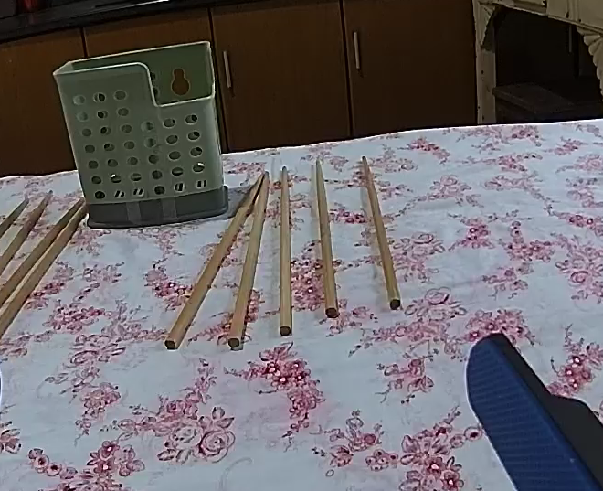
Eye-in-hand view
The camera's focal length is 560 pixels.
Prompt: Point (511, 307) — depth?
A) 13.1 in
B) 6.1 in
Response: A)

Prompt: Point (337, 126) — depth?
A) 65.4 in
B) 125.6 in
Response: A)

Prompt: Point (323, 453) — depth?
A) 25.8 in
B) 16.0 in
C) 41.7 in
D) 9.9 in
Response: D)

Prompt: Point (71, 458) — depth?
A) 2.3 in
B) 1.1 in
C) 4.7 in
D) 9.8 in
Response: D)

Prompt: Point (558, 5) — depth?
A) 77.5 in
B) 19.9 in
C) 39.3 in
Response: C)

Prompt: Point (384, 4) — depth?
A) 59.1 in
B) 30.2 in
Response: A)

